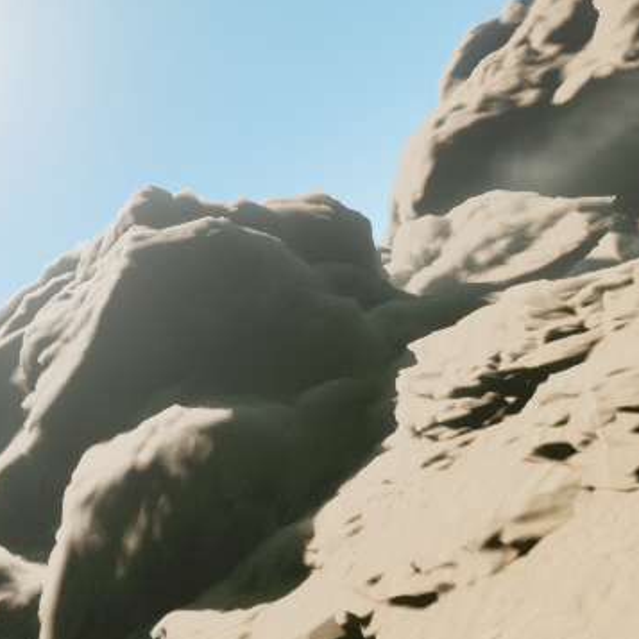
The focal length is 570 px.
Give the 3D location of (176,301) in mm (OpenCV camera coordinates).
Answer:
(-10198, -1297, 39521)

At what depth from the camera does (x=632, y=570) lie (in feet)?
35.6

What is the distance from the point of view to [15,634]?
2533 centimetres

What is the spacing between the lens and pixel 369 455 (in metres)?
28.8

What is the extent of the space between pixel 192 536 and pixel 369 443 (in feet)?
35.1

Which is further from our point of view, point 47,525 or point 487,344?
point 47,525

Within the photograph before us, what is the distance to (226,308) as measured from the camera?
40.7 meters

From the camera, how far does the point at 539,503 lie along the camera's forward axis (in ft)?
47.4

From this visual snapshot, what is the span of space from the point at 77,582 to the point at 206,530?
5697mm

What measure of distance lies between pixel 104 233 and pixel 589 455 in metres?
51.7

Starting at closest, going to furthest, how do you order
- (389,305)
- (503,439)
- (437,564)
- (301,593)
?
1. (437,564)
2. (503,439)
3. (301,593)
4. (389,305)

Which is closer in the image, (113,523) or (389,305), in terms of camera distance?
(113,523)

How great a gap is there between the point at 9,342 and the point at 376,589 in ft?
138

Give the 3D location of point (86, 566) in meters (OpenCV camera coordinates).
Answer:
(-9.66, 9.93, 24.25)

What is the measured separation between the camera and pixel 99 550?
2425cm

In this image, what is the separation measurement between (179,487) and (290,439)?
6530 mm

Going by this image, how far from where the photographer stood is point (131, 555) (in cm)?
2338

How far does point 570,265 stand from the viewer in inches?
3199

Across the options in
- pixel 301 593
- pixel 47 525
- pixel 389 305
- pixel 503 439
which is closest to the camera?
pixel 503 439

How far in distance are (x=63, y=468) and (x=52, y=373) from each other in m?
8.30

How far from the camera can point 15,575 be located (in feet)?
85.7

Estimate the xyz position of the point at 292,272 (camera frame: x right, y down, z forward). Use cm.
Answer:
(-255, -412, 4924)

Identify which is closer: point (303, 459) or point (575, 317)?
point (575, 317)
